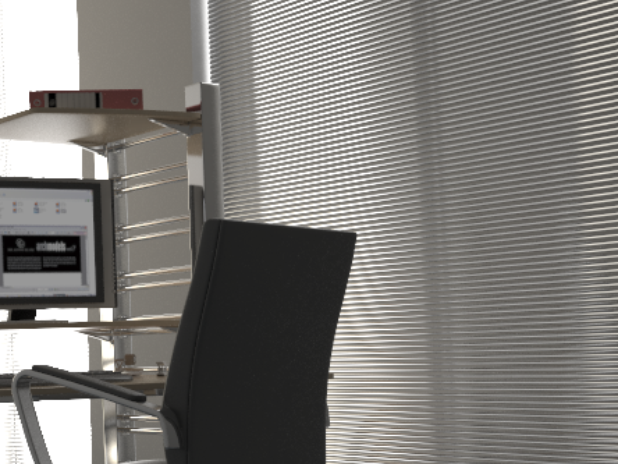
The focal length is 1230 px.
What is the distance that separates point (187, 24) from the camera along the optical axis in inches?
196

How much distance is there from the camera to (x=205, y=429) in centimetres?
229

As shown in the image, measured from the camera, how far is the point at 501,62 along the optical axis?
3.96 metres

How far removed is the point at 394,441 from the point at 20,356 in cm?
263

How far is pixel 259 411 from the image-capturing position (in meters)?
2.45

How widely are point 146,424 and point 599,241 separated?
218 centimetres

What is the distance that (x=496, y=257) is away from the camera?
395cm

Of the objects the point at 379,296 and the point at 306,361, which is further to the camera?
the point at 379,296

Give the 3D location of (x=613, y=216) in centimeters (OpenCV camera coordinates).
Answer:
(86, -4, 367)

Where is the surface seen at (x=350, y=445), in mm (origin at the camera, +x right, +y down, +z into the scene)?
(145, 749, 4356)

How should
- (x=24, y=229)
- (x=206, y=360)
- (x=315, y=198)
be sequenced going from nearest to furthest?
1. (x=206, y=360)
2. (x=24, y=229)
3. (x=315, y=198)

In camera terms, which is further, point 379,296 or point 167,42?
point 167,42

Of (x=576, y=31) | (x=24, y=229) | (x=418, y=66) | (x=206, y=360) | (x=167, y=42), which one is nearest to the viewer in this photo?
(x=206, y=360)

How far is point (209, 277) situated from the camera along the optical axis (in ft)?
7.39

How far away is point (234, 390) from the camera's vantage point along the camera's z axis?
7.78ft

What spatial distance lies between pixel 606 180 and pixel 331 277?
54.1 inches

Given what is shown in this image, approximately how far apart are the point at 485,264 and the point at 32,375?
1.92 metres

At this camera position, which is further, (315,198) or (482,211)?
(315,198)

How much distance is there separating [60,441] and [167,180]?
2.40m

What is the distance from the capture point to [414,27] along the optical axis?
4.22 metres

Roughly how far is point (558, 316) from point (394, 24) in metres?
1.17

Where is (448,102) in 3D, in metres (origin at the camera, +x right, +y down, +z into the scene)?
(0.44, -0.41, 4.11)

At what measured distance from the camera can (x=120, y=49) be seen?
17.4ft
